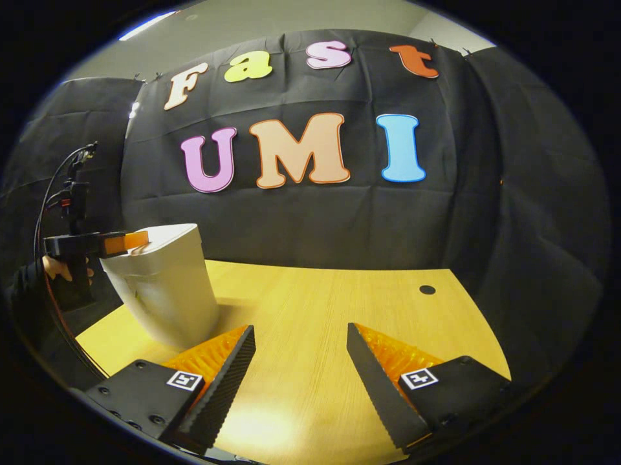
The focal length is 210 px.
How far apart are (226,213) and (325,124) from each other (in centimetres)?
56.3

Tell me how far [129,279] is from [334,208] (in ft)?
2.167

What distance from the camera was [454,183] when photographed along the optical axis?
1.998 feet

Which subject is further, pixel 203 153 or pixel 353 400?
pixel 203 153

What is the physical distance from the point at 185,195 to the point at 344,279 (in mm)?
813

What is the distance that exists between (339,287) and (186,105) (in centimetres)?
115.2

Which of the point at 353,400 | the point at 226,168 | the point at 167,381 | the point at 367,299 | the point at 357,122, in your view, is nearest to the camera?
the point at 167,381

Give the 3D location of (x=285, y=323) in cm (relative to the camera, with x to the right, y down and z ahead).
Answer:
(-5.4, 23.1, 43.6)

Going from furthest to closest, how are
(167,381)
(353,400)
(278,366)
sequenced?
(278,366), (353,400), (167,381)

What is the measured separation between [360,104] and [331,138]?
0.195m

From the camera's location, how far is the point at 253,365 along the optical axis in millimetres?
306

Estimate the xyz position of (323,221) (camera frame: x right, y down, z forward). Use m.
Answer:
(0.049, -0.046, 0.776)

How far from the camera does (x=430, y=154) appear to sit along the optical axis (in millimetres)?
612

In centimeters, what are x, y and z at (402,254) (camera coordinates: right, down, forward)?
(33.9, 8.2, 73.4)

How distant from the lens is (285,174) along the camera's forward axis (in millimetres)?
758

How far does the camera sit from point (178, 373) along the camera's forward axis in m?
0.059

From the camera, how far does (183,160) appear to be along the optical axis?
82.3cm

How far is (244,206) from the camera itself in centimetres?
82.5

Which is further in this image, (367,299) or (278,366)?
(367,299)

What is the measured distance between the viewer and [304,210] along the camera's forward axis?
2.560ft

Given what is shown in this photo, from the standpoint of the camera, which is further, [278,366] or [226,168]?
[226,168]

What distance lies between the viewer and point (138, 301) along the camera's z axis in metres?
0.266
